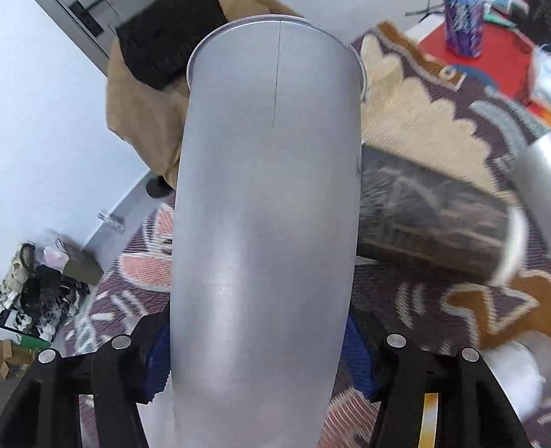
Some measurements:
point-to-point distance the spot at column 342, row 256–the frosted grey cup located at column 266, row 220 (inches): 1.2
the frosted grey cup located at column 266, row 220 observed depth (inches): 3.2
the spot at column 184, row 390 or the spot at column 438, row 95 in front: spot at column 184, row 390
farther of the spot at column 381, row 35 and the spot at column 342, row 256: spot at column 381, row 35
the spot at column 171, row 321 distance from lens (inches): 3.5
